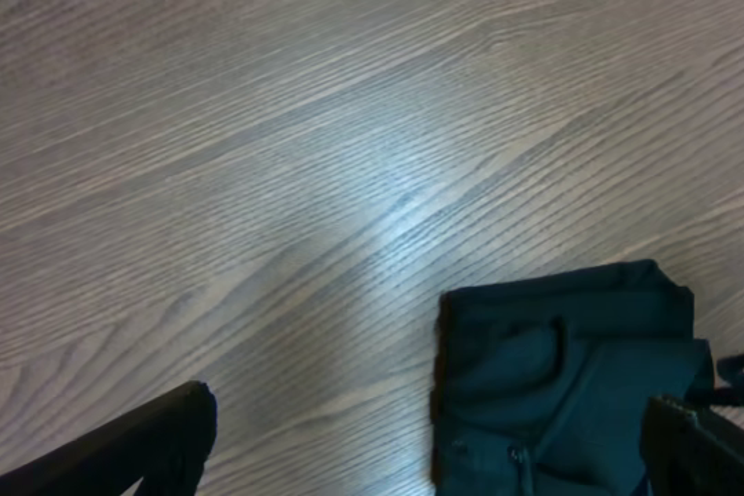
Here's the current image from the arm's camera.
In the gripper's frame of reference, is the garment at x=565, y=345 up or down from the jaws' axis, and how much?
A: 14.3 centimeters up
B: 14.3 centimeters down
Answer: B
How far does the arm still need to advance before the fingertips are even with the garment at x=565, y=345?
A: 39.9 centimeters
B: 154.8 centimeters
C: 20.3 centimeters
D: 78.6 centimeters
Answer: C
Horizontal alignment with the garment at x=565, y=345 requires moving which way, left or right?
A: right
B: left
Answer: A
